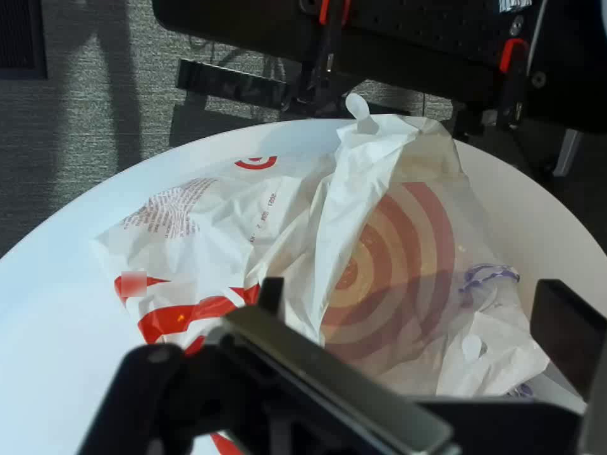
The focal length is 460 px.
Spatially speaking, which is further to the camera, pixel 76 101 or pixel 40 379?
pixel 76 101

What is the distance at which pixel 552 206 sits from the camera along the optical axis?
593 mm

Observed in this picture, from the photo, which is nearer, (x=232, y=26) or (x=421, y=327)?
(x=232, y=26)

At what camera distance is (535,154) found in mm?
1438

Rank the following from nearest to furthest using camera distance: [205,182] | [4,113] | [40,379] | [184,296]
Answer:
[184,296] → [205,182] → [40,379] → [4,113]

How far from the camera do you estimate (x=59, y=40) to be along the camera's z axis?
113.8 centimetres

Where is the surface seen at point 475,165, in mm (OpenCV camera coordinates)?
(213, -77, 566)

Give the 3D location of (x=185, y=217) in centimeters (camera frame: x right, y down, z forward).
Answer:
(-10.3, -0.9, 41.0)

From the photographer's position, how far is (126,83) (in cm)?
117.4

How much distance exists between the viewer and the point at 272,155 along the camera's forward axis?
502 millimetres

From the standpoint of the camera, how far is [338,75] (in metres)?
0.519

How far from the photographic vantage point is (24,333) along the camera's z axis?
0.478 metres

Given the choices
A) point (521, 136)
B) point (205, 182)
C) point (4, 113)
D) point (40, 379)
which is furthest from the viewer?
point (521, 136)

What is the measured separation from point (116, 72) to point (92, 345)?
2.874 ft

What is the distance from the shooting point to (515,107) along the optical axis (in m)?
0.544

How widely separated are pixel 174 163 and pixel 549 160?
132.2cm

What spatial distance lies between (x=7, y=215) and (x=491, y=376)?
115.1 centimetres

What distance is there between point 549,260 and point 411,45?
33.1 centimetres

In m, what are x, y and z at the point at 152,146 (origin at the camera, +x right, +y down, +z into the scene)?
(-0.382, -0.205, 1.197)

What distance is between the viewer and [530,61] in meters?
0.547

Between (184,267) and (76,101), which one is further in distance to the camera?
(76,101)

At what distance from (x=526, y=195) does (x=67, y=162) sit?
3.412 feet

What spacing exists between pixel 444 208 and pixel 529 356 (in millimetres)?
224
